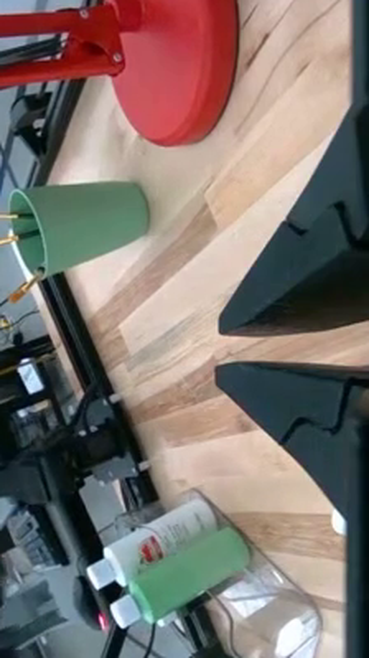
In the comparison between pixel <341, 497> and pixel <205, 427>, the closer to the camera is pixel <341, 497>.
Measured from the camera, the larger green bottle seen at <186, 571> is 55.7 cm away.
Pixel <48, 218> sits 49.3 cm from the camera.
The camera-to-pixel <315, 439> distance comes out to 6.6 cm.
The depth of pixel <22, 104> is 64.0 cm.
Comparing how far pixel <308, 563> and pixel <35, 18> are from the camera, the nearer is pixel <35, 18>.
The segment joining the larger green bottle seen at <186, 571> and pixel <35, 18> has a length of 51.4 cm.
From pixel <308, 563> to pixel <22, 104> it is 58.9 cm.
